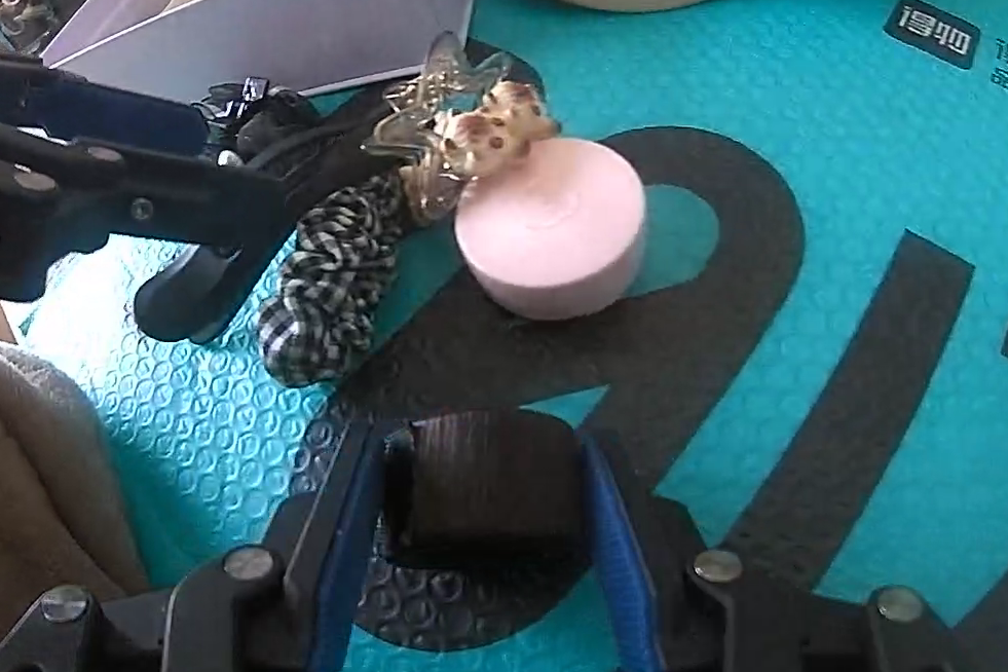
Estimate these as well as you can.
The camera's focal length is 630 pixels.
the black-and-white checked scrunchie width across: 3 cm
